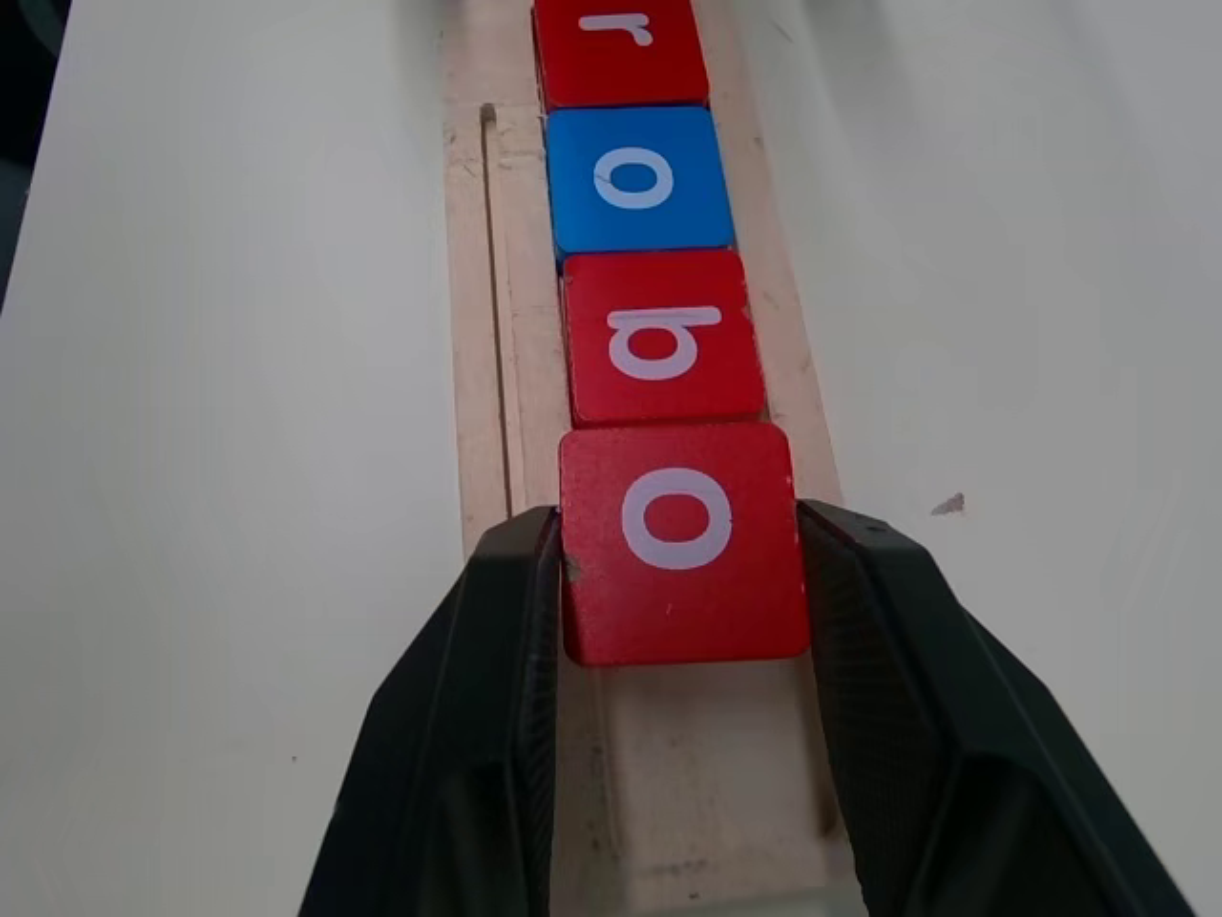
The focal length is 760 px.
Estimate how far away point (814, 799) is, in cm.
10.4
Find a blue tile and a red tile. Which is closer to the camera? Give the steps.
Blue tile: pixel (617, 201), depth ≈ 12.9 cm
Red tile: pixel (676, 514), depth ≈ 9.6 cm
Compare the depths: 9.6 < 12.9
Closer to the camera: red tile
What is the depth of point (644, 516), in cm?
9.6
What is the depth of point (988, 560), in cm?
12.5
